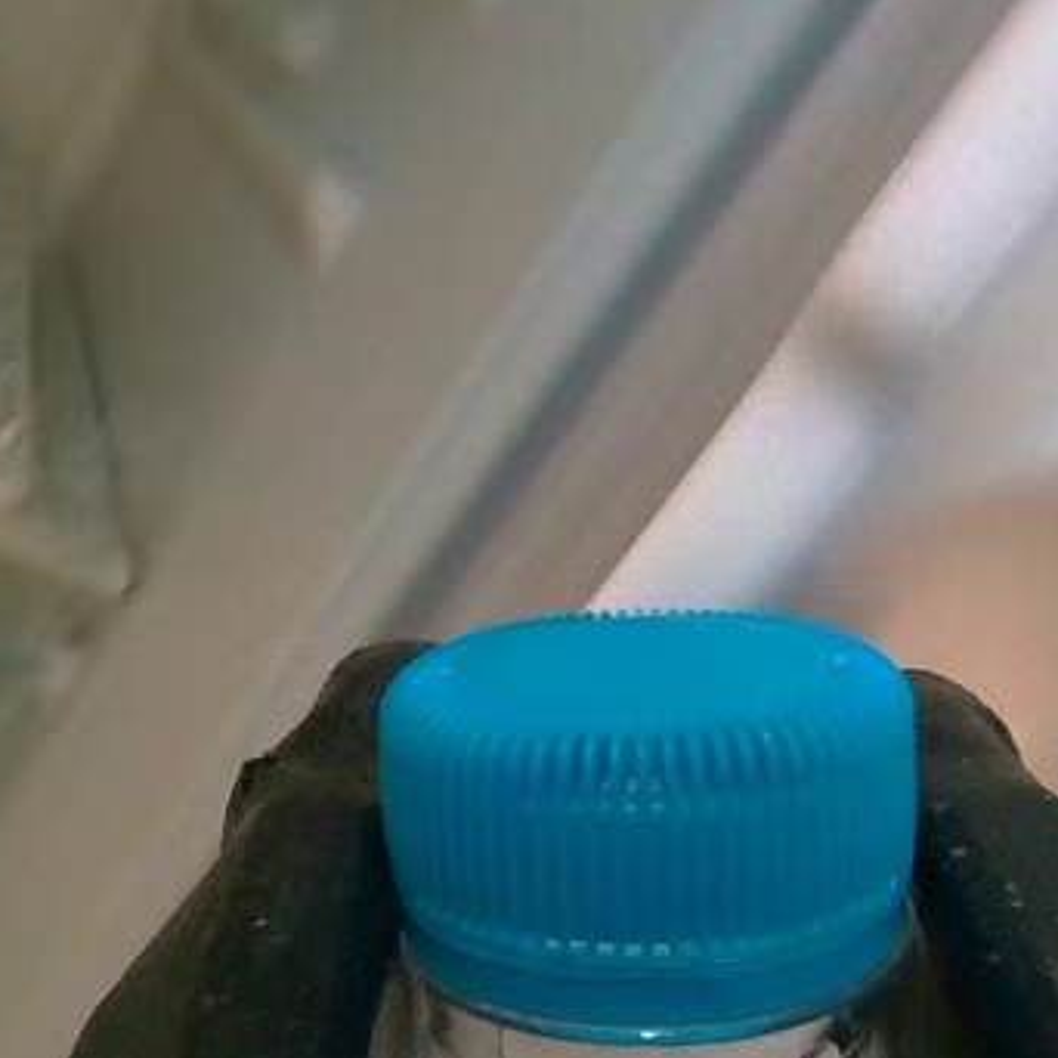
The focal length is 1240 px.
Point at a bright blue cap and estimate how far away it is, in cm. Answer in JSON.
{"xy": [651, 815], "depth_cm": 6.2}
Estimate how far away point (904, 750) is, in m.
0.068
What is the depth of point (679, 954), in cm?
6.3
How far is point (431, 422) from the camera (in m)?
0.208
